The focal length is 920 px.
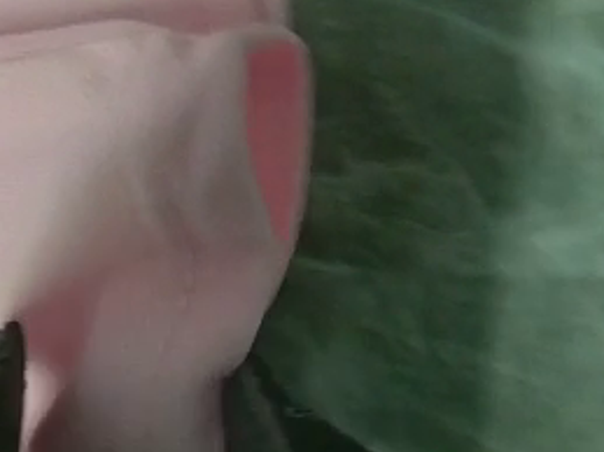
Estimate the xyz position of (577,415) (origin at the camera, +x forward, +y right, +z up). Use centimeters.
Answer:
(14.2, 4.0, -2.8)

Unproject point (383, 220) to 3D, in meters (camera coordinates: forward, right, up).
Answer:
(0.142, 0.012, 0.001)

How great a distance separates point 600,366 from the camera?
14.0cm

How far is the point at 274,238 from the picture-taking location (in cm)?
14.0

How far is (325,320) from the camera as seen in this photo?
14.8 cm

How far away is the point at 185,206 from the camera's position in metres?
0.139

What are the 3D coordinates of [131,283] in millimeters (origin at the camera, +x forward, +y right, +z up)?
(144, -27, -9)

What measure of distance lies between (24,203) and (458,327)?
7.3 centimetres

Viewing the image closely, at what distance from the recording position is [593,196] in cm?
13.4

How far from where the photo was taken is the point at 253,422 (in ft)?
0.359

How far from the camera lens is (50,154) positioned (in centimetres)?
14.6

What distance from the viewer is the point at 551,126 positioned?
0.437 ft

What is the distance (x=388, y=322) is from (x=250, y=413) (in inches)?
1.53

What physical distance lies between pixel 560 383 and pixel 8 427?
0.081 metres

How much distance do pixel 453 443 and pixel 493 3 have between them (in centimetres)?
6.7

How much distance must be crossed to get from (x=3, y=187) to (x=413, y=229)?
0.068 m

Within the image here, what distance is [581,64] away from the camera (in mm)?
131

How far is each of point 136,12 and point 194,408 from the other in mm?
63
